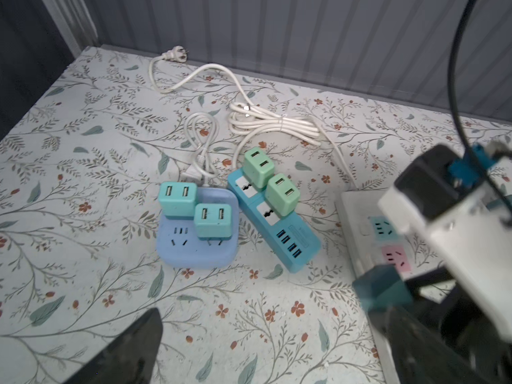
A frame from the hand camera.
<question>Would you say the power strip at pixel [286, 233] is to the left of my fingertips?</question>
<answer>no</answer>
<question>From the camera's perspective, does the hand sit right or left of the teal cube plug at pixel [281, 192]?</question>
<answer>left</answer>
